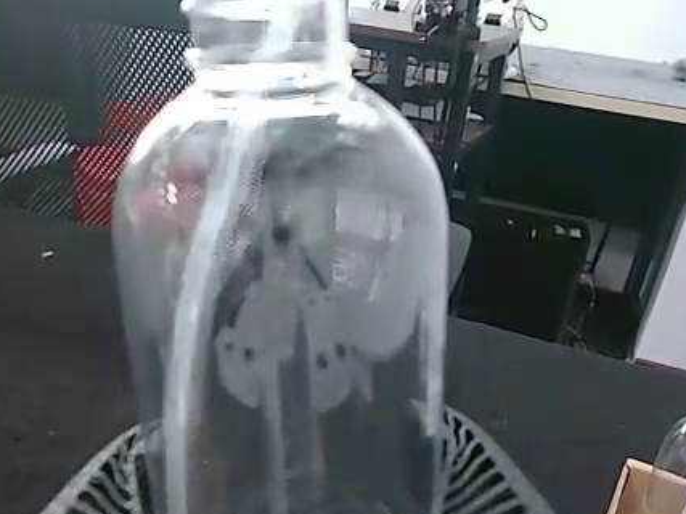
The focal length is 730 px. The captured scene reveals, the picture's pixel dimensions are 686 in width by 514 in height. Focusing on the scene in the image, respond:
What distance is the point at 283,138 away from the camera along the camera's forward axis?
0.311 ft

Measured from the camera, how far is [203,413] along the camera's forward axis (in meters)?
0.102

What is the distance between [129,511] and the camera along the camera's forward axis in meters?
0.101

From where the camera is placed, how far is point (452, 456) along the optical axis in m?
0.112

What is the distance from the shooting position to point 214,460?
4.08 inches

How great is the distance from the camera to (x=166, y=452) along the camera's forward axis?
10.5 centimetres

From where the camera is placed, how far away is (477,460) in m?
0.110
